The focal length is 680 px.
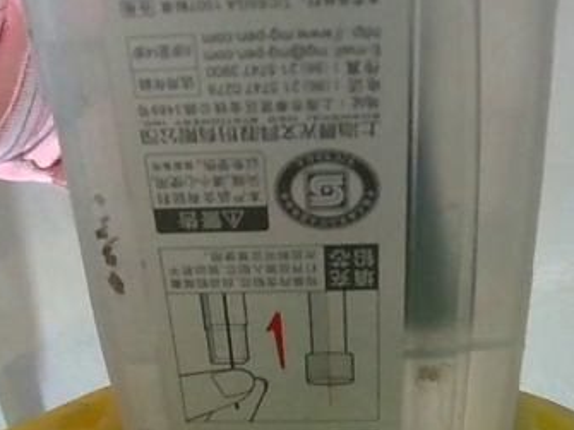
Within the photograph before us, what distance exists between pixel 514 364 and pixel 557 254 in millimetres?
137

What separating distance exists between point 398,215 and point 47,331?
411 millimetres

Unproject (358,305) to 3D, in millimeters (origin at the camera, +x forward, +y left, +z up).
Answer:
(66, -7, -9)

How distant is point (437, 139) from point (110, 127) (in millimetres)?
30

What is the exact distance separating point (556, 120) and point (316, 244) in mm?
139

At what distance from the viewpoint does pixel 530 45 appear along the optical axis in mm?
59

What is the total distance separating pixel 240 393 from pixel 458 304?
2.4 centimetres

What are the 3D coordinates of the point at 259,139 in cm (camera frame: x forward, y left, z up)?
(6.0, 0.2, 0.7)

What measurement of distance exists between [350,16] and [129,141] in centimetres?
2.3

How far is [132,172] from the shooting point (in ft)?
0.208

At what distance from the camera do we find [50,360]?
0.447m

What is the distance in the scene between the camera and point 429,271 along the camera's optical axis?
65 mm

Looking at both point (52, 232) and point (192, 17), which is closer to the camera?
point (192, 17)

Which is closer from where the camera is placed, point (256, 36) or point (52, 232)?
point (256, 36)

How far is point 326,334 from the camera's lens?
0.067m

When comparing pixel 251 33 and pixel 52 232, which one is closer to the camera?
pixel 251 33

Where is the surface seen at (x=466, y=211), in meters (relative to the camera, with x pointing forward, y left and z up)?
(0.064, -0.017, 0.000)

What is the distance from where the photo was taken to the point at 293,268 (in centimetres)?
6.5

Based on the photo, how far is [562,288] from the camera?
198mm

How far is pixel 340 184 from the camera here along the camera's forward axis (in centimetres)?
6.2

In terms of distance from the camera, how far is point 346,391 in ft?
0.229
